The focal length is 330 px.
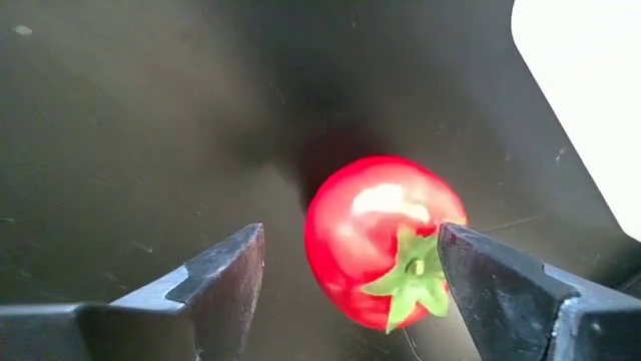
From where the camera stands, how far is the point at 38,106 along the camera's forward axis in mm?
144

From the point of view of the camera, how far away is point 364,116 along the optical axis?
16.1 cm

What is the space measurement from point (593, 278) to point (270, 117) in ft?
0.723

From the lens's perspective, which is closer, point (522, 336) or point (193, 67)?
point (522, 336)

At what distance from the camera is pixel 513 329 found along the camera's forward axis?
7.1 cm

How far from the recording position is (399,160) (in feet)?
0.432

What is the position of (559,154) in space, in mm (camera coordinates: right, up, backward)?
(127, 14, -177)

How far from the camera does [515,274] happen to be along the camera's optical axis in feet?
0.230

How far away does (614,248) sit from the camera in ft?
0.650

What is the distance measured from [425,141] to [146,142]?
0.136m

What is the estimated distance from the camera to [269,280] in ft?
0.593

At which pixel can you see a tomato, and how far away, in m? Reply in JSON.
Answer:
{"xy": [385, 241], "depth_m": 0.118}

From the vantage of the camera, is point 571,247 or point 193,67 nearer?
point 193,67

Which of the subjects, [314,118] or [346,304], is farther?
[314,118]

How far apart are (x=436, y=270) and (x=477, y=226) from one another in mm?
84

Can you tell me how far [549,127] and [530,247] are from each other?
0.071m

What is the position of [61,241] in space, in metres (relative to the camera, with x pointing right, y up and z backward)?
(-0.133, -0.030, -0.162)

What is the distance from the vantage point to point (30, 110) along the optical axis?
144 mm
